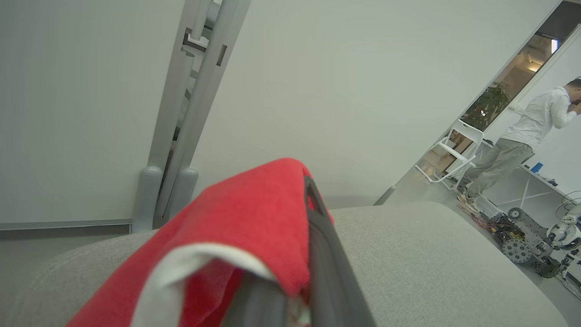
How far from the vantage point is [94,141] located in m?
0.35

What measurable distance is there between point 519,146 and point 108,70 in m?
3.68

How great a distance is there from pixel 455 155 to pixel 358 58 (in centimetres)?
279.9

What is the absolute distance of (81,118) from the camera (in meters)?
0.32

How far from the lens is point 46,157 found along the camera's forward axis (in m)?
0.33

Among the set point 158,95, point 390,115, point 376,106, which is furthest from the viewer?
point 390,115

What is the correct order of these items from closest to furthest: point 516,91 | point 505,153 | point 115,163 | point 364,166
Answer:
point 115,163 → point 364,166 → point 505,153 → point 516,91

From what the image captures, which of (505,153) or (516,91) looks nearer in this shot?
(505,153)

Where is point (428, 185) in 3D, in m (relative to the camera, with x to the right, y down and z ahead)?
(1.567, 0.258, 2.491)

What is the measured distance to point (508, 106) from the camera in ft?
9.19

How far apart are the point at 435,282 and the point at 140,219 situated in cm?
57.6

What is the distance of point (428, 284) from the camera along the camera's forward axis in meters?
0.33

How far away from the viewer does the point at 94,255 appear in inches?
7.62

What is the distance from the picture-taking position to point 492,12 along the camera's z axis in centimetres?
58.6

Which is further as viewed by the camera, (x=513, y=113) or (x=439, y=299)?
(x=513, y=113)

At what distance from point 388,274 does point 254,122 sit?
36.7 centimetres

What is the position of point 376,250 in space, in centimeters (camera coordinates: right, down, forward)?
(13.7, 13.7, 34.6)

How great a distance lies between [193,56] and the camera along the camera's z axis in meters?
0.35

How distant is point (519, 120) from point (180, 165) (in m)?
3.79

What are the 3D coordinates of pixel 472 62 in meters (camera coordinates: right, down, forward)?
(0.600, -0.331, 0.704)

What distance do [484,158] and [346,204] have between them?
9.383 ft

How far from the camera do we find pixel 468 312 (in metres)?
0.32

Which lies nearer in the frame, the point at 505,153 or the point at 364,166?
the point at 364,166
